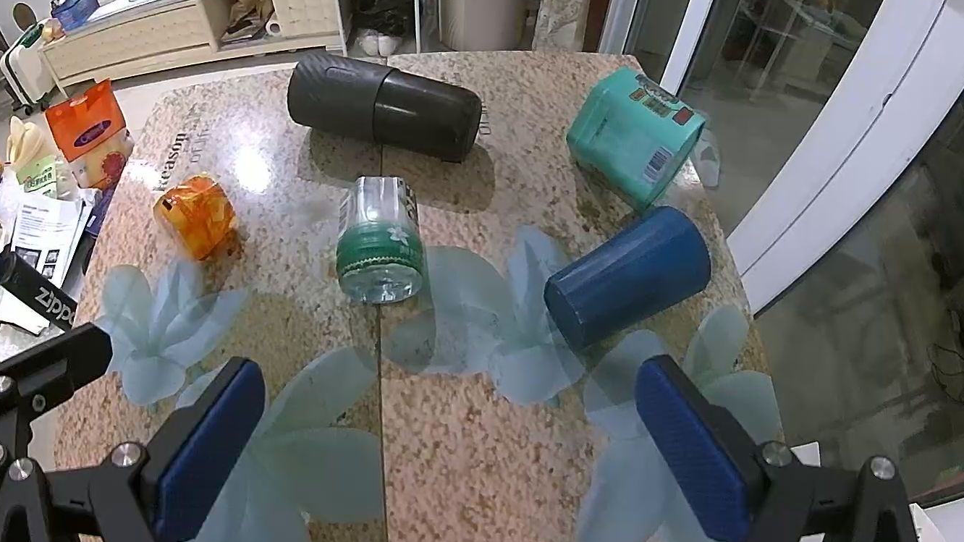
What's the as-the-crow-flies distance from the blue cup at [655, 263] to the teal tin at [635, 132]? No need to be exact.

about 11 cm

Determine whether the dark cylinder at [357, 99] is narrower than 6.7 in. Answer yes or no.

yes

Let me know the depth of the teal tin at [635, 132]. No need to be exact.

about 33 cm

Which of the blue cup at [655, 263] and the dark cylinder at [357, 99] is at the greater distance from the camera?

the dark cylinder

